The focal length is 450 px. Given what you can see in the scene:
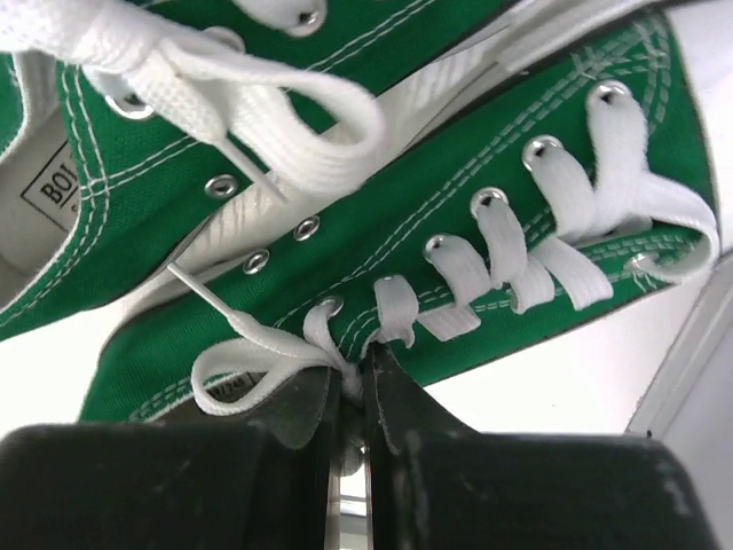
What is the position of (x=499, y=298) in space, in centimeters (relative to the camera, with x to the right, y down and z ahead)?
(4.0, 0.6, 13.5)

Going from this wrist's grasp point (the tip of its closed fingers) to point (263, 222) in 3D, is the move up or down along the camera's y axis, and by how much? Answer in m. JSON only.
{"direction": "up", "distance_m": 0.039}

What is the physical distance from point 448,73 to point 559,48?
32mm

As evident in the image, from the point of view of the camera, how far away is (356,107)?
2.73 inches

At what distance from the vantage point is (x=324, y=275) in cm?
14.3

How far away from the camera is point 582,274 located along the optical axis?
12.9 centimetres

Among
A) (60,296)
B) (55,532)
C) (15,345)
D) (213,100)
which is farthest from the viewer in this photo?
(15,345)

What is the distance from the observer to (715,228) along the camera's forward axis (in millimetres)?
128

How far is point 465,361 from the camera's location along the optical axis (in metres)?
0.14

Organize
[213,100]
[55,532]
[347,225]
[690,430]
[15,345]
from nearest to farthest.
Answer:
[55,532]
[213,100]
[347,225]
[15,345]
[690,430]

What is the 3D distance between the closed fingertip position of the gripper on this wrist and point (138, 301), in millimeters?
81

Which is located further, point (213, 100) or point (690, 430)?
point (690, 430)

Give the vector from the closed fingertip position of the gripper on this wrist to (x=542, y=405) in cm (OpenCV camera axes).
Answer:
(8.2, 3.6, 4.9)

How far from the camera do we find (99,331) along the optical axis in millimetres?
183

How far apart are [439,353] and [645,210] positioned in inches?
2.85

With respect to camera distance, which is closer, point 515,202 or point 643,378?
point 515,202

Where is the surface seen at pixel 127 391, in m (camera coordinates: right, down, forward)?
(-0.077, 0.036, 0.144)

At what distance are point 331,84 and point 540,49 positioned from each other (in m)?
0.09

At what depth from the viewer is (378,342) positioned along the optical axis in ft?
0.42

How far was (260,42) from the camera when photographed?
0.276 feet

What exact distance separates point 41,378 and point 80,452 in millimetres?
204

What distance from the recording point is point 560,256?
130 mm

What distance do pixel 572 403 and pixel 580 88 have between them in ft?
0.44

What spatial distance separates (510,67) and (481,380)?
12.3cm

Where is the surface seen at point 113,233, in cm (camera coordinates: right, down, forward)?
(-5.9, -1.1, 10.4)

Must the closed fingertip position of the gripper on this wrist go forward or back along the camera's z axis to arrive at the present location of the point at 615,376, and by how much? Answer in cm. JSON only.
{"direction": "forward", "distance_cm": 4.3}

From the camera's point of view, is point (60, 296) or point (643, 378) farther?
point (643, 378)
